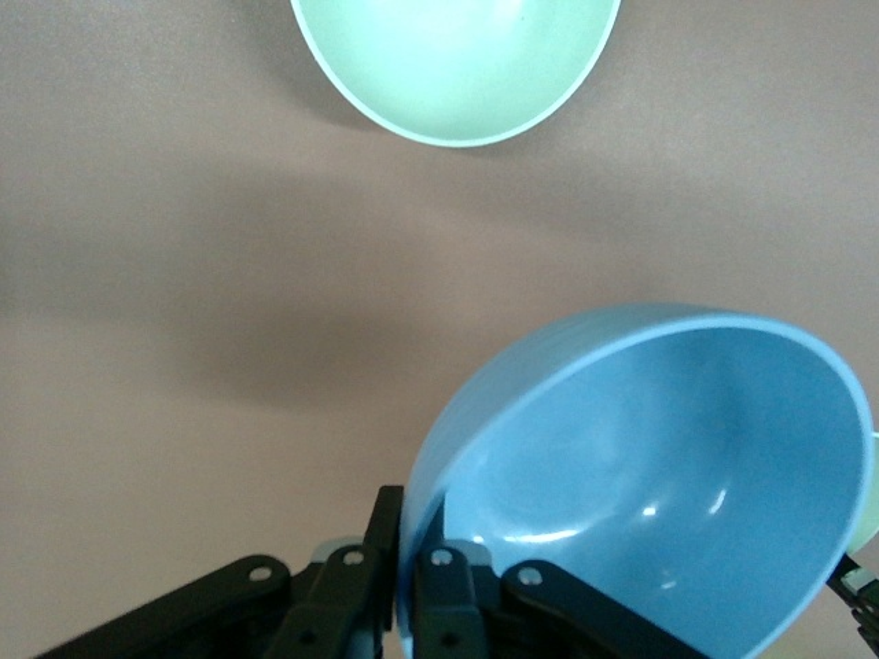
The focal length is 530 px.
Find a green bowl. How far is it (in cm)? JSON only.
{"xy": [444, 72], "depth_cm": 25.7}
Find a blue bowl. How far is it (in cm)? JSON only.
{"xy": [673, 452], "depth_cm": 18.6}
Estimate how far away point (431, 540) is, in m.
0.13
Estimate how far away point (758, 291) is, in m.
0.35
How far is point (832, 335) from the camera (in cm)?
37.9
